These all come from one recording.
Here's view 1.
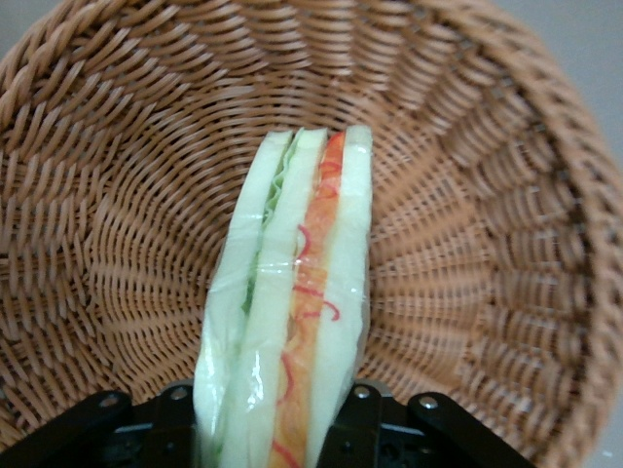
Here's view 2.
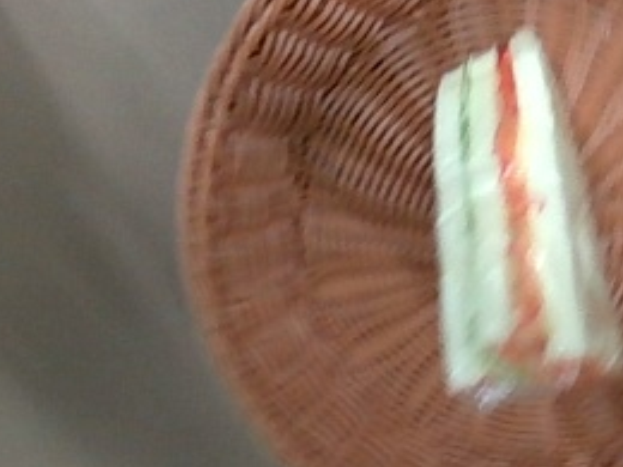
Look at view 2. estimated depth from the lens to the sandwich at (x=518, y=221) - 32.6 cm
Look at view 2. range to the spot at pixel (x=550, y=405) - 41.7 cm
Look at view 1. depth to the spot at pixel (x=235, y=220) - 13.5 cm
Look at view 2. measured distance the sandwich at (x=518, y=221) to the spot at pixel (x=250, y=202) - 14.7 cm
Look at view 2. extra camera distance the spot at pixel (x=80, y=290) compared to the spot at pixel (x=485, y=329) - 19.4 cm
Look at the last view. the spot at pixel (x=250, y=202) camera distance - 43.3 cm
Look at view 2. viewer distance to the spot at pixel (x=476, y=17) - 40.0 cm
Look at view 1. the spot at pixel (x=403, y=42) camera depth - 15.1 cm
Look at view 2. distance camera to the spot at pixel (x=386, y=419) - 44.2 cm
